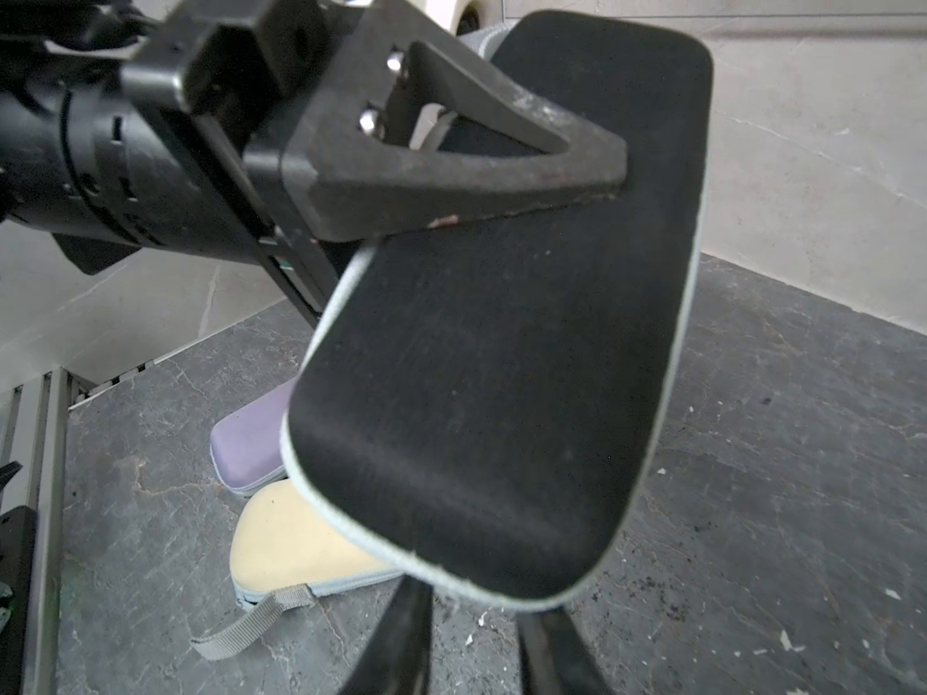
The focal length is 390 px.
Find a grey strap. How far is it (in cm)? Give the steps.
Location: (219, 645)
Opposite edges: (200, 654), (310, 590)
Size in the image = √((310 - 200)² + (654 - 590)²) = 127 px
True size ≈ 7.8 cm
Depth = focal length × true size / size in the image = 390 × 7.8 / 127 = 24.0 cm
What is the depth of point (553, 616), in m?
0.073
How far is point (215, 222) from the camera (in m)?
0.103
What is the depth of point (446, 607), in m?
0.260
